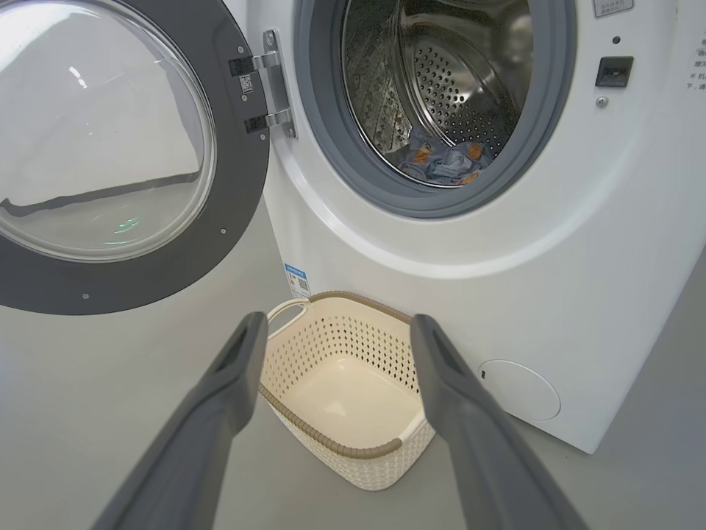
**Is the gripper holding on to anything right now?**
No, it's holding nothing.

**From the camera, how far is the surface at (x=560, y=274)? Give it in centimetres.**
36.0 centimeters

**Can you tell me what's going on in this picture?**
An open gripper is in front of a white front-loading washing machine with its door open, some fabric inside and an empty cream basket on the floor below.

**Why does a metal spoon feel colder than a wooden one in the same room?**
Metal conducts heat away from your hand faster than wood does.

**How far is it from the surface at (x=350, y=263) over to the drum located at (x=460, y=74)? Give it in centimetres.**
38.4 centimeters

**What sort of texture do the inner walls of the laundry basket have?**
They are covered in rows of small holes.

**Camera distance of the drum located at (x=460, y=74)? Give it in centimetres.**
63.2 centimeters

